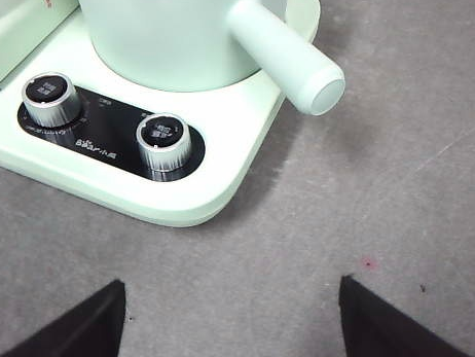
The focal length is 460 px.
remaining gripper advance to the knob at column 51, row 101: 20 cm
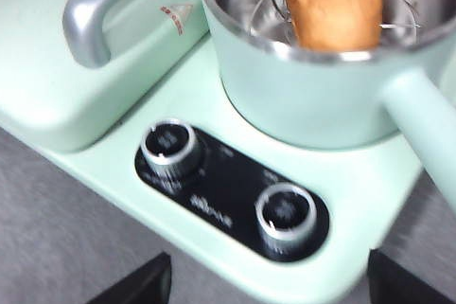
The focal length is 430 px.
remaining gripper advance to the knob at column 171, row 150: 14 cm
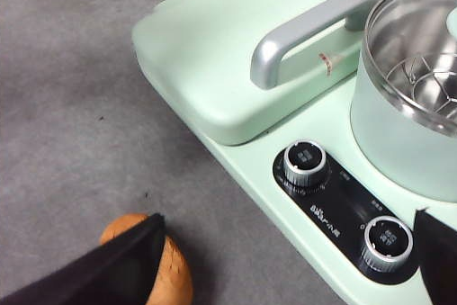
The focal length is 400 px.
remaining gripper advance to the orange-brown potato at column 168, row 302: 12 cm
